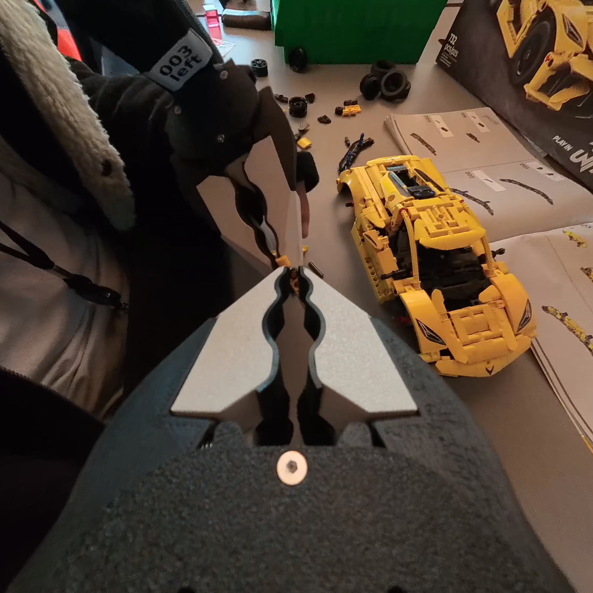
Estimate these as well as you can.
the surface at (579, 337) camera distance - 261 millimeters
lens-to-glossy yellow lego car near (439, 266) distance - 248 millimeters
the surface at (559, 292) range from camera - 278 millimeters
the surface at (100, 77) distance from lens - 254 millimeters
